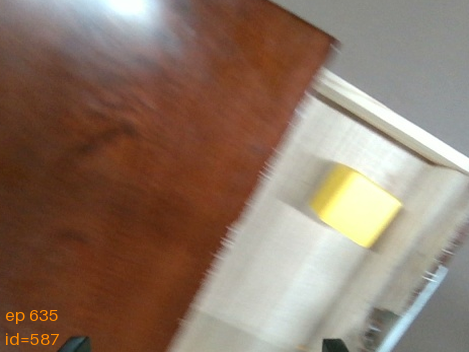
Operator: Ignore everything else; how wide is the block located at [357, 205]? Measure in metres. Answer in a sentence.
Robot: I'd say 0.049 meters.
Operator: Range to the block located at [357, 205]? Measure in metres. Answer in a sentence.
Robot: Its depth is about 0.321 meters.
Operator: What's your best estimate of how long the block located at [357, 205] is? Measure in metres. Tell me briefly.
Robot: Approximately 0.073 meters.
